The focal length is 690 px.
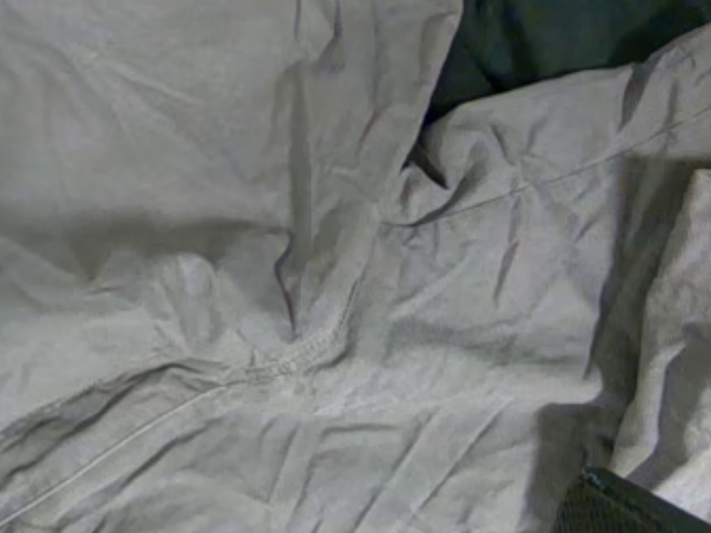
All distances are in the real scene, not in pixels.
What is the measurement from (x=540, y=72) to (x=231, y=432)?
249mm

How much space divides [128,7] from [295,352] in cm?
22.8

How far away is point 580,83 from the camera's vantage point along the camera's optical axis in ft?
1.221

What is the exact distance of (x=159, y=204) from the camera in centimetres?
36.3

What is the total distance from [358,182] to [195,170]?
98 millimetres

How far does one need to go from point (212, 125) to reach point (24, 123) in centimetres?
10.7

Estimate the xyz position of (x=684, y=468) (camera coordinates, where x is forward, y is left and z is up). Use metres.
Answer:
(0.335, -0.143, -0.090)

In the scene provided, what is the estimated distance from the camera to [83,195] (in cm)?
35.6

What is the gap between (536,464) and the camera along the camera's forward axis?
1.155ft

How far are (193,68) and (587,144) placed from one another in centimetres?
21.6

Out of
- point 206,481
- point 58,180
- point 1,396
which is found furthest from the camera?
point 58,180

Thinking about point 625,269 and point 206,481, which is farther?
point 625,269

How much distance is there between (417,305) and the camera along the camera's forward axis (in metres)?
0.351

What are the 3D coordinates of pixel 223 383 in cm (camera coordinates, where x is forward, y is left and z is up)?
(34.3, 6.8, -5.9)

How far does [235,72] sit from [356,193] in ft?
0.396

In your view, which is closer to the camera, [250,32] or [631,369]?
[631,369]

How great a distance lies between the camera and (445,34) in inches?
14.48

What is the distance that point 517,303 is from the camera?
0.352 m

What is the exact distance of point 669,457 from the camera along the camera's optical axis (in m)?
0.339

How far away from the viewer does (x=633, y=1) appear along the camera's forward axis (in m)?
0.414

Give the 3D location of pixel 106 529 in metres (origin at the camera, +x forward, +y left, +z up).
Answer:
(0.314, 0.118, -0.126)

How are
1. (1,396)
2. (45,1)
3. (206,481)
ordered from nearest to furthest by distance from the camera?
(1,396), (206,481), (45,1)
